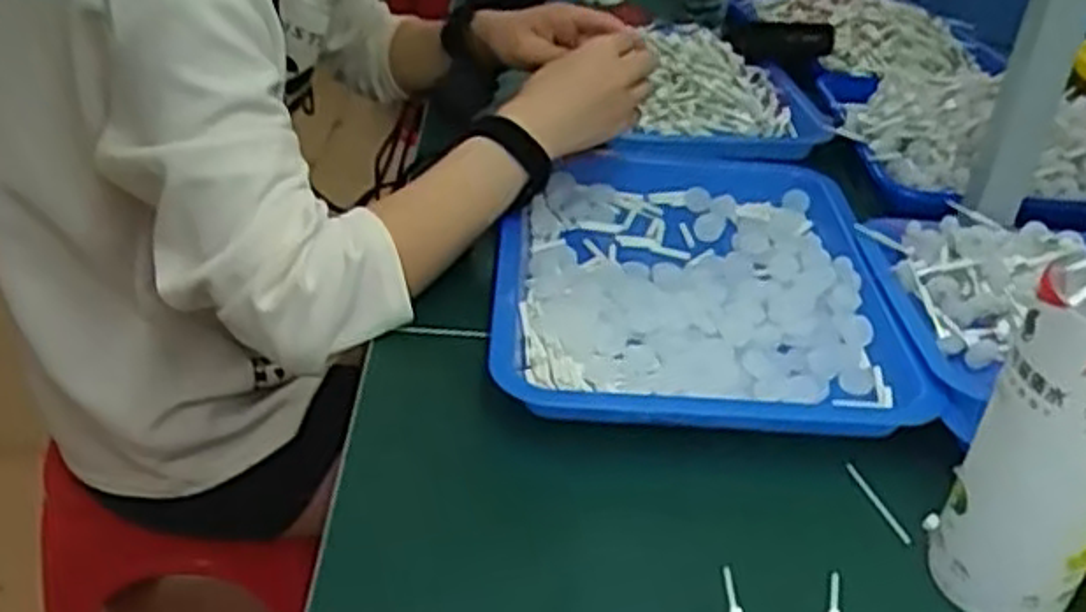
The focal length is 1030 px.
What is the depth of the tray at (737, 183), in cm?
72.2
